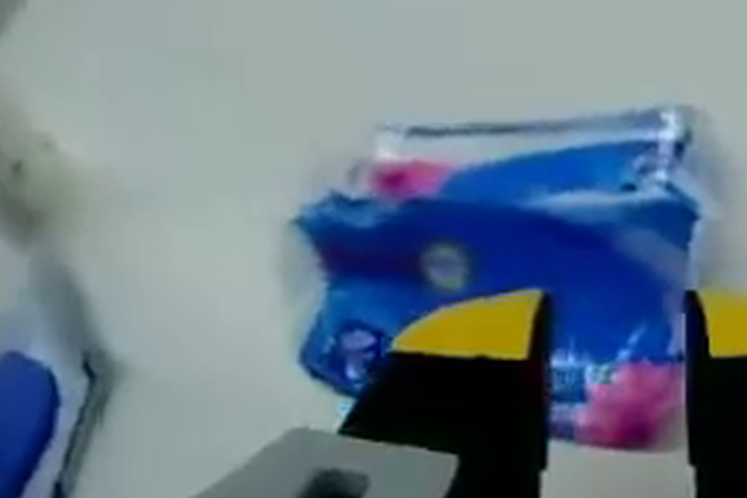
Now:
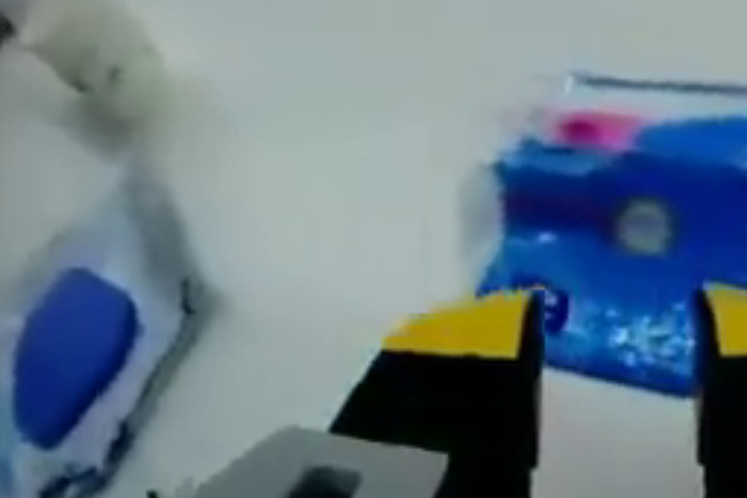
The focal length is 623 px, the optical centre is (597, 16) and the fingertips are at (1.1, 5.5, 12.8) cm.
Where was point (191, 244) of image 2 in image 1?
[97, 318]
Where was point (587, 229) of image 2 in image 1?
[398, 274]
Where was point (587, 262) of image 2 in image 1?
[398, 305]
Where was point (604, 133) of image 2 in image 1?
[415, 182]
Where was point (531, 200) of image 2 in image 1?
[341, 252]
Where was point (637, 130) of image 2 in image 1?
[445, 177]
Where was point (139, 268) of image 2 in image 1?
[57, 345]
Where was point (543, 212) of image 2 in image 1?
[354, 262]
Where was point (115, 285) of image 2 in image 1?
[40, 363]
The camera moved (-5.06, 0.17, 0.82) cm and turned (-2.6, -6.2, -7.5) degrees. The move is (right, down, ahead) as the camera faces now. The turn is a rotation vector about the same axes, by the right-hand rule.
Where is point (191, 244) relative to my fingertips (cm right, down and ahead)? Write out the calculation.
Same point in image 1: (97, 318)
Lens distortion: too large to triangulate
Depth ≈ 21.9 cm
Right of the camera ≈ -18.0 cm
Down from the camera ≈ 10.1 cm
From the fingertips = (right, down, depth) - fingertips = (-18.0, 10.1, 21.9) - (1.1, 5.5, 12.8) = (-19.1, 4.6, 9.1) cm
If I closed now, would that point be between the fingertips? no
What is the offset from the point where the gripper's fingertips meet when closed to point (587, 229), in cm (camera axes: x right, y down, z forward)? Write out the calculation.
Same point in image 1: (398, 274)
Lens distortion: too large to triangulate
Depth ≈ 18.0 cm
Right of the camera ≈ -0.3 cm
Down from the camera ≈ 6.5 cm
From the fingertips = (right, down, depth) - fingertips = (-0.3, 6.5, 18.0) - (1.1, 5.5, 12.8) = (-1.4, 1.0, 5.2) cm
If I closed now, would that point be between the fingertips? no
